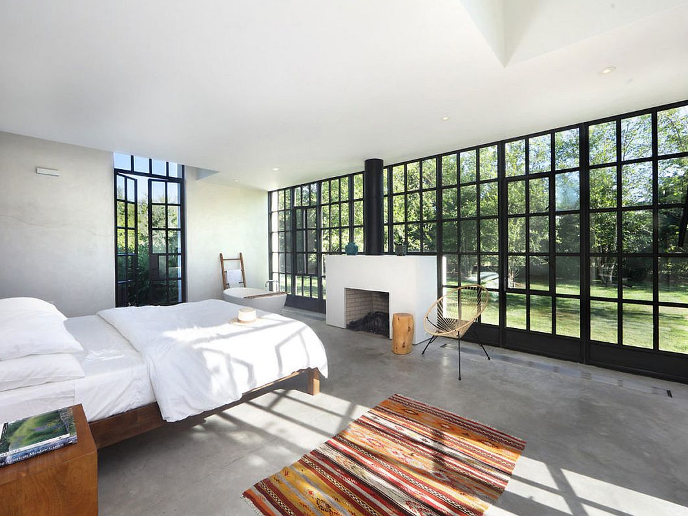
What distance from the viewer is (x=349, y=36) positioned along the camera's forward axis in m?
2.23

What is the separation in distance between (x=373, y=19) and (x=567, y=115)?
257 centimetres

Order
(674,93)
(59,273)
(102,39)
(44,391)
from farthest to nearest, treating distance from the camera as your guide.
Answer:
(59,273) > (674,93) > (102,39) > (44,391)

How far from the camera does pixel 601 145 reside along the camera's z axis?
365cm

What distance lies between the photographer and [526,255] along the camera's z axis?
4.16m

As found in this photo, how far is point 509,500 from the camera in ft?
5.76

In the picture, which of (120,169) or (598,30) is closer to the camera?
(598,30)

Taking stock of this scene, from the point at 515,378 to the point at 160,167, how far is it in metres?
6.45

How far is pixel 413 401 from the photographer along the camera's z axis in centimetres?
288

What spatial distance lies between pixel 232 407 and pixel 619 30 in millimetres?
3725

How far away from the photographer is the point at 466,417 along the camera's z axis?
2601 millimetres

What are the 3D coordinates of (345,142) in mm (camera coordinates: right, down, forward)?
(28, -1509, 4406)

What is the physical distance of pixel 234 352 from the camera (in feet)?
8.02

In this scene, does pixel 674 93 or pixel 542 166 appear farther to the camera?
pixel 542 166

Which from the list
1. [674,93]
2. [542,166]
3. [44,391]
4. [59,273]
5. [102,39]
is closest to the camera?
[44,391]

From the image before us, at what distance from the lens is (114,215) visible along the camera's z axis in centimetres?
540

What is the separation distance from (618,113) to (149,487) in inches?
200

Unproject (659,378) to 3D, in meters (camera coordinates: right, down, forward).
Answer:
(3.11, 1.19, 3.28)

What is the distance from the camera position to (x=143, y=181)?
595 centimetres

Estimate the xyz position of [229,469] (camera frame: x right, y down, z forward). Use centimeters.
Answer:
(-68, 126, 202)

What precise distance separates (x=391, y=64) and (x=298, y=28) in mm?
769

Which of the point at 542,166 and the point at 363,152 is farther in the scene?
the point at 363,152

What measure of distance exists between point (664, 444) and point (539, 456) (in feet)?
2.97
